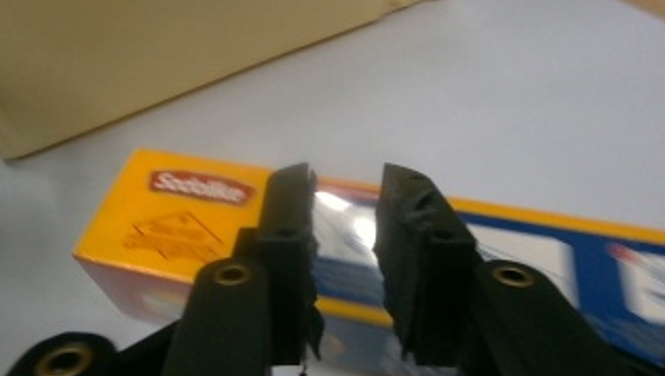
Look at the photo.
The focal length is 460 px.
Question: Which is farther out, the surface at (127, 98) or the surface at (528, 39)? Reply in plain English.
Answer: It would be the surface at (528, 39).

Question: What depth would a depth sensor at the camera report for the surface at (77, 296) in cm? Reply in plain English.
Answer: 20 centimeters from the camera.

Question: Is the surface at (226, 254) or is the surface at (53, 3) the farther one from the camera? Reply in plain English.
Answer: Looks like the surface at (53, 3).

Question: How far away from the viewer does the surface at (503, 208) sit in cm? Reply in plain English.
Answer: Looks like 16 centimeters.

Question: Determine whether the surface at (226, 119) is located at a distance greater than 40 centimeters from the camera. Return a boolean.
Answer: False

